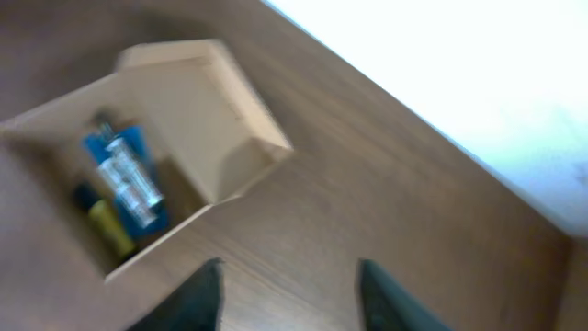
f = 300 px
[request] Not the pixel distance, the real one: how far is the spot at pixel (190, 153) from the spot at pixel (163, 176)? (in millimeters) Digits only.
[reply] 91
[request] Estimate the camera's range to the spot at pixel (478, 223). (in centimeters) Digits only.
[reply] 60.5
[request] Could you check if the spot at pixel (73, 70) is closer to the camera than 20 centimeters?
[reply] no
